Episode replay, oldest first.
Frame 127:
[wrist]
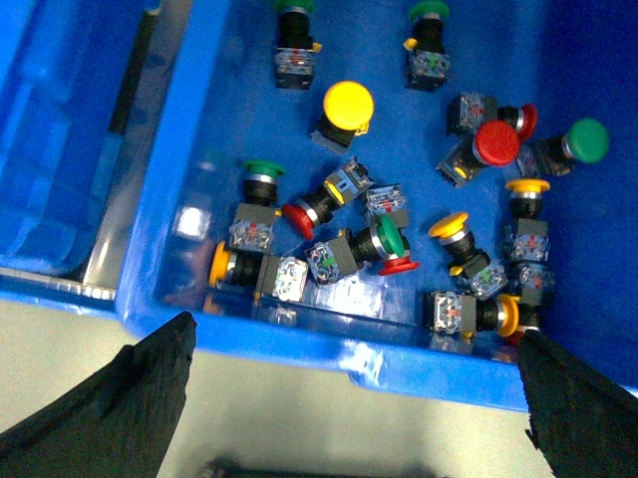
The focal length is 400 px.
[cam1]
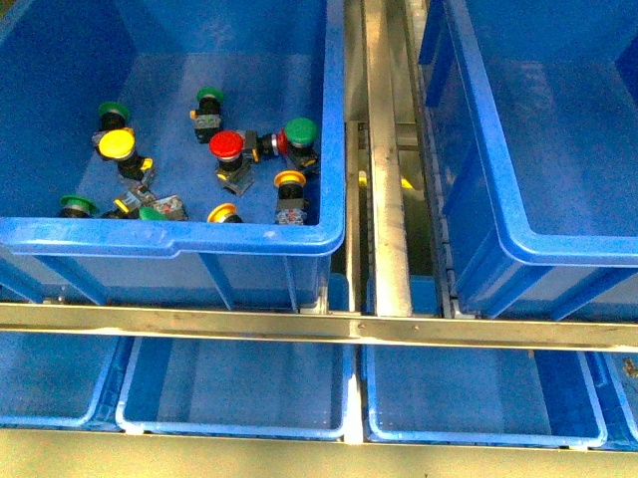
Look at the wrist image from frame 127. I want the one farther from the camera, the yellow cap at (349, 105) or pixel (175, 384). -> The yellow cap at (349, 105).
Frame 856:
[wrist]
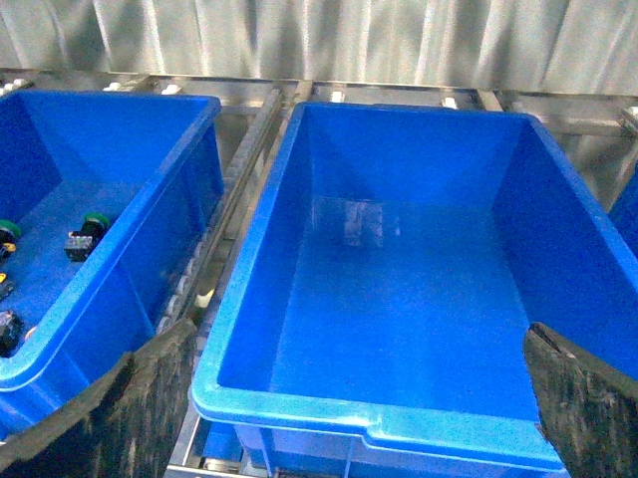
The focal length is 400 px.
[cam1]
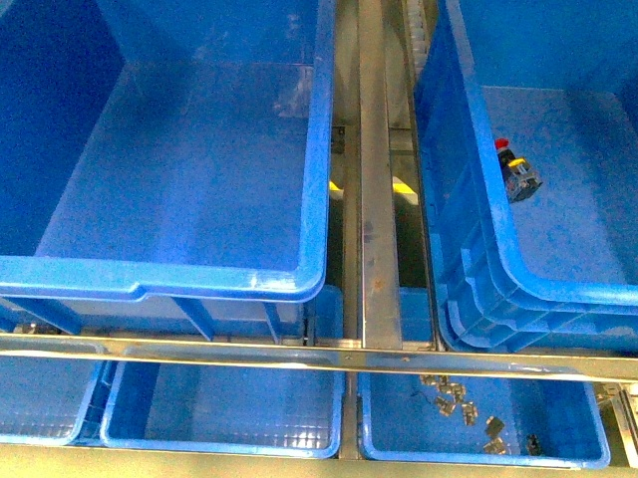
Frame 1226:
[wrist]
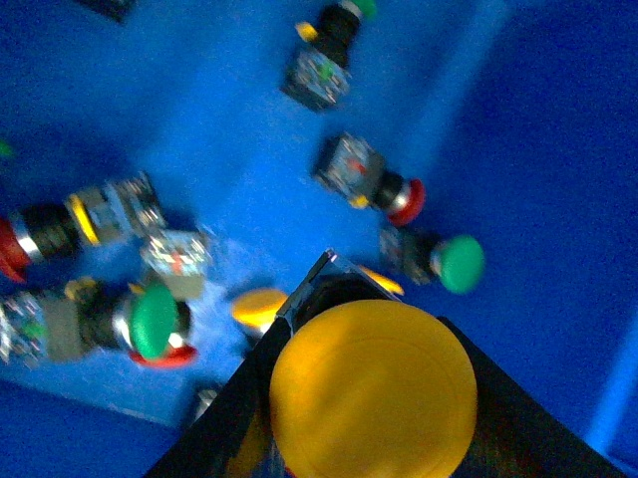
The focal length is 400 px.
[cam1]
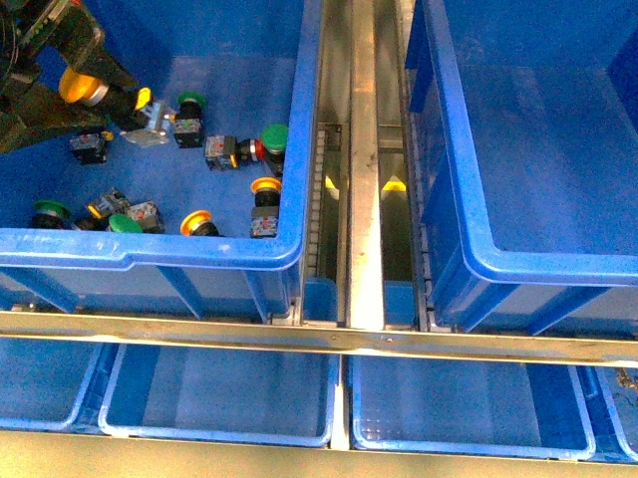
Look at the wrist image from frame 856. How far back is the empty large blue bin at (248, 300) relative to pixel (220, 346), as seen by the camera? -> 0.057 metres.
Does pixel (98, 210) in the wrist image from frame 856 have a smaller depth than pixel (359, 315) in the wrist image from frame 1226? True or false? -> False.
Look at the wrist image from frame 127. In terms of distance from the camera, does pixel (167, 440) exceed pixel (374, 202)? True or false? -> False.
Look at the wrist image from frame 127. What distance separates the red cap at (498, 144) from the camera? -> 0.317 metres.
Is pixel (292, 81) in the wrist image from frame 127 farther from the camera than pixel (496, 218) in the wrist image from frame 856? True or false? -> False.
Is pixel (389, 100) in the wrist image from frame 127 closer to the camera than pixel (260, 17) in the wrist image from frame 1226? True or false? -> False.
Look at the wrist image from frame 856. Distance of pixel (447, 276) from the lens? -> 0.583 metres.
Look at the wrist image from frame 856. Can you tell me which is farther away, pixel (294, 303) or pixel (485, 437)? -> Pixel (294, 303).
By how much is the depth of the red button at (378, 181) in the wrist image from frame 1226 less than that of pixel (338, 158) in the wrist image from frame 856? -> 0.415 metres.
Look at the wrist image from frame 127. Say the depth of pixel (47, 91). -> 0.204 metres.
